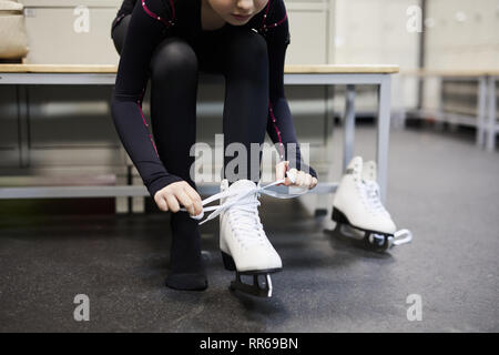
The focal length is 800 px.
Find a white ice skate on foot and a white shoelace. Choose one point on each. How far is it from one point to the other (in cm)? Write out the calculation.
White ice skate on foot: pixel (247, 231), depth ≈ 177.5 cm
White shoelace: pixel (245, 200), depth ≈ 181.1 cm
Difference across the image ≈ 6.8 cm
Depth difference = 181.1 - 177.5 = 3.6 cm
Distance = √(difference across the image² + depth difference²) = √(6.8² + 3.6²) = 7.7 cm
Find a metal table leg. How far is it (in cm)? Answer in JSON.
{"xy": [384, 134], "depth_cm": 231.4}
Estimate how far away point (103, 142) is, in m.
2.776
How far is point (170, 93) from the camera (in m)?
1.840
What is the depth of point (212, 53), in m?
1.962
